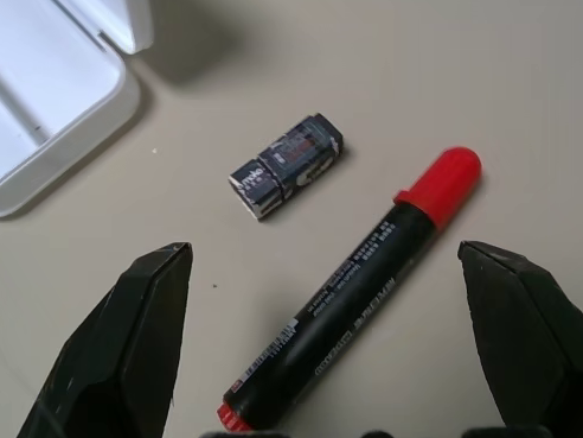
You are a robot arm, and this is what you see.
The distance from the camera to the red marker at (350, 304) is 15.0 centimeters.
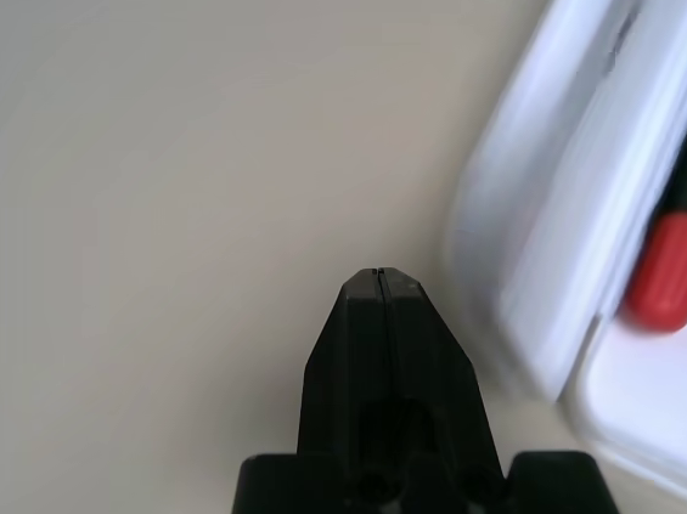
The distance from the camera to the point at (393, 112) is 18.8 centimeters.
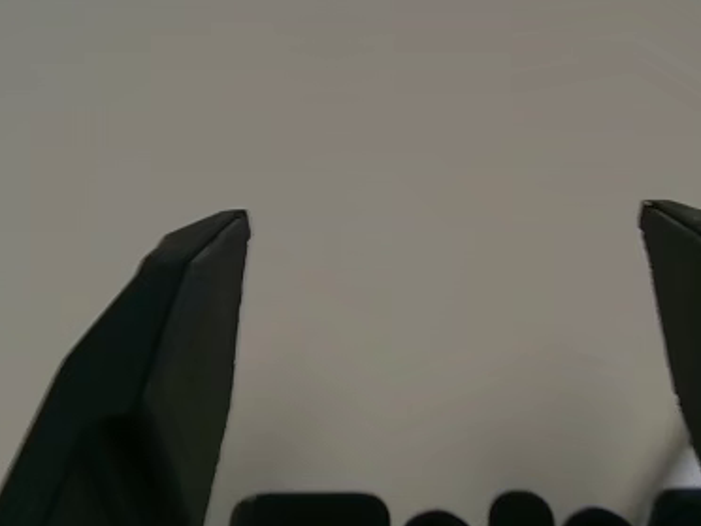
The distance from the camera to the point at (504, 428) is 19.2 centimeters.
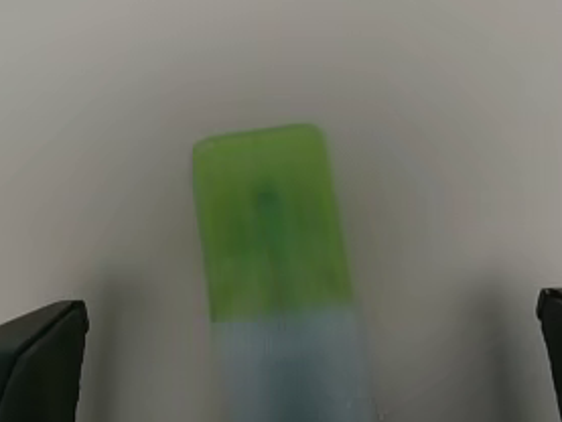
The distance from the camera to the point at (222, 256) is 14.5 centimeters.
